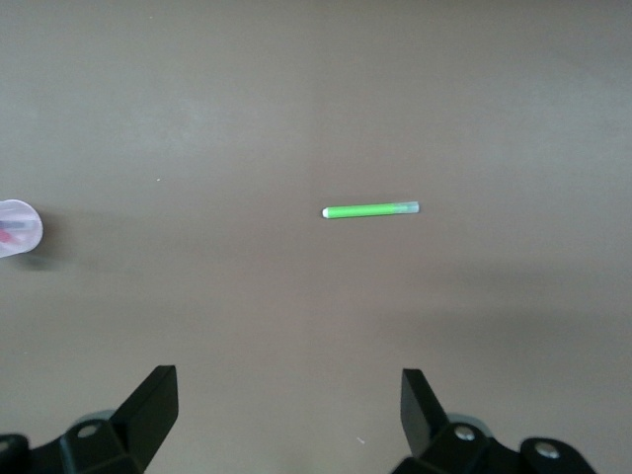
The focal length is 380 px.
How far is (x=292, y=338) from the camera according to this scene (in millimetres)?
580

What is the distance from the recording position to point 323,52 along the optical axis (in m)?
0.514

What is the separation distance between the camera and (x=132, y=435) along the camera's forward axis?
0.115 metres

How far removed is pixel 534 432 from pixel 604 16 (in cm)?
58.8

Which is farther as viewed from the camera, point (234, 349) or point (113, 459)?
point (234, 349)

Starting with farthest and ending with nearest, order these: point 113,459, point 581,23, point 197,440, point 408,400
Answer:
point 197,440 > point 581,23 > point 408,400 > point 113,459

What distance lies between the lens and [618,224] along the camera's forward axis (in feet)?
1.713

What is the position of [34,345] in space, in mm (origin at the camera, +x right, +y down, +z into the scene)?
(-460, 172, 612)

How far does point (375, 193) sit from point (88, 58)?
45.0 centimetres

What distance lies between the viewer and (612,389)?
55.9 cm

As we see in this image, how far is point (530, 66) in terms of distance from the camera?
499 millimetres

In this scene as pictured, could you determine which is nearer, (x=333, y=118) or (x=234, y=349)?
(x=333, y=118)

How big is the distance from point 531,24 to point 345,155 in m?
0.293

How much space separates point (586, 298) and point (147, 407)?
0.606 m

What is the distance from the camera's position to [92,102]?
0.546 meters

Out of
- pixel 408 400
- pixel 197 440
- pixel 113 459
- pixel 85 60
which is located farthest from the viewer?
pixel 197 440

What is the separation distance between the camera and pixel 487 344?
0.561 metres

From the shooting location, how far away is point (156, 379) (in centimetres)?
13.6

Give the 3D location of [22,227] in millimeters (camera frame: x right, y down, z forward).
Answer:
(-431, -16, 551)

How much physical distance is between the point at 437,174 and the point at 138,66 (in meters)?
0.446

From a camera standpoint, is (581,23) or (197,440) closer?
(581,23)

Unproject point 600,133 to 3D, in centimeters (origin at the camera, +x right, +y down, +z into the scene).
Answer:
(37.7, -14.0, 50.6)

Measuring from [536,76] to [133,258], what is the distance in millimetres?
624
